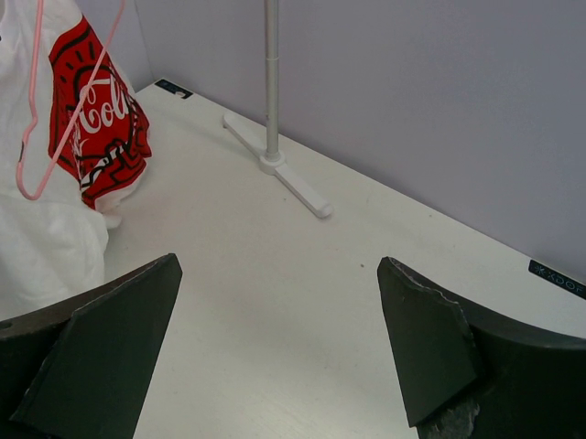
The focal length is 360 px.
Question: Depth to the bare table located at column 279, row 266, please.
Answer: 25.3 inches.

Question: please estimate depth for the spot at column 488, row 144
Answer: 24.1 inches.

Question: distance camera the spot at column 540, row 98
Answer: 20.7 inches.

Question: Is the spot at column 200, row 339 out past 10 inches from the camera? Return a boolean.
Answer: True

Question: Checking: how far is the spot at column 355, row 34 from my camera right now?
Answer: 24.2 inches.

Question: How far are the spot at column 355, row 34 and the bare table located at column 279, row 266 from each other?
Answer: 16.8 inches.

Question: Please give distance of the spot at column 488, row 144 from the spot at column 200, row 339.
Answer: 22.7 inches.

